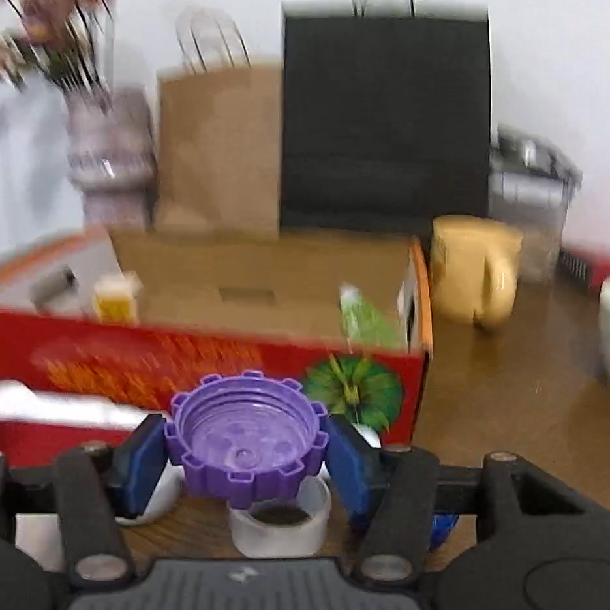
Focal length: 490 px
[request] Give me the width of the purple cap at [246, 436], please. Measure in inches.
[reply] 1.7
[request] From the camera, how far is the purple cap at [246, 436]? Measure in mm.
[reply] 141
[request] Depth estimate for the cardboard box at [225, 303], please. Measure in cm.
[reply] 48.0
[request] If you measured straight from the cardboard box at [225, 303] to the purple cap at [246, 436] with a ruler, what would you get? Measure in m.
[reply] 0.343
